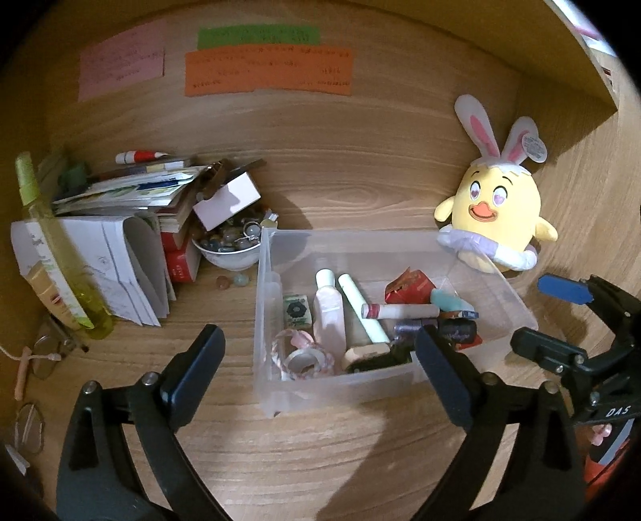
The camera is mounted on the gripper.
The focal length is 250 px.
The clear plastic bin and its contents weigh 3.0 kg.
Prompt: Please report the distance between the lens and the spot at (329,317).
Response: 9.4 inches

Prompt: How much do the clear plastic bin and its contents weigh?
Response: 3.0 kg

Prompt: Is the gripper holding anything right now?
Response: No, the black jaws in the foreground are open and don't appear to hold anything.

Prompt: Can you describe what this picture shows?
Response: A wooden compartment holds a clear plastic bin of small toiletry-like items, a yellow plush toy with bunny ears, a bowl of small objects, a stack of books and papers, and a tall yellow-green bottle, with sticky notes on the back wall and black gripper parts in front.

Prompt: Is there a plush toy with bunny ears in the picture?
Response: Yes, a yellow plush toy with bunny ears is sitting at the back right.

